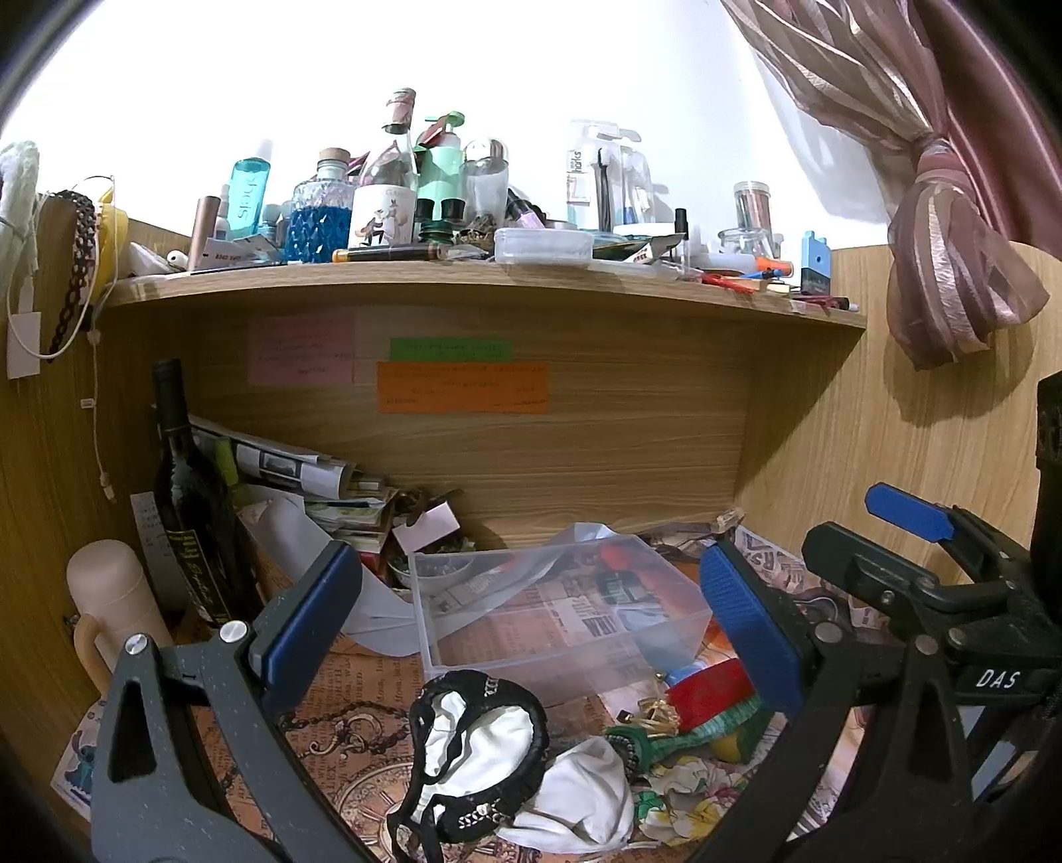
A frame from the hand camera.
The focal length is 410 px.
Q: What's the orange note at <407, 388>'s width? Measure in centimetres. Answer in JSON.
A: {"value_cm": 6}
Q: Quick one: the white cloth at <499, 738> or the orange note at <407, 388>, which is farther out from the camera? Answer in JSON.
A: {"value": "orange note"}
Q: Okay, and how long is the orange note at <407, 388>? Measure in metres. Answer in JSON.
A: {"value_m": 0.21}
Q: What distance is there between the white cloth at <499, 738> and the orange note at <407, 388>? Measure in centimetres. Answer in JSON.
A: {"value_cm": 39}
